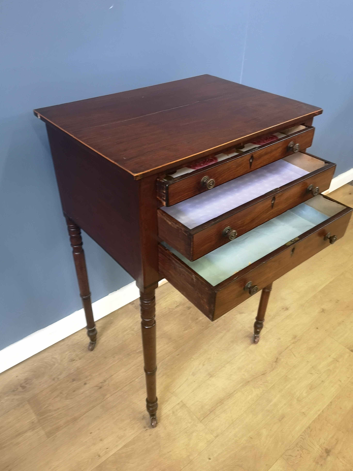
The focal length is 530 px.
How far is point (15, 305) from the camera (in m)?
1.635
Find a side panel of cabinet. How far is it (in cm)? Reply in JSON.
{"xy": [108, 205], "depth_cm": 120.5}
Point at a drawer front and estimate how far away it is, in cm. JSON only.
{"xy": [240, 215], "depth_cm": 116.3}
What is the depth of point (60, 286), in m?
1.729
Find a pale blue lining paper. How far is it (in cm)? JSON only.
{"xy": [254, 244], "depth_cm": 134.3}
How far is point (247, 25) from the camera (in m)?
1.756
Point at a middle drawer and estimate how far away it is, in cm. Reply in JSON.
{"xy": [242, 204], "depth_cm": 120.2}
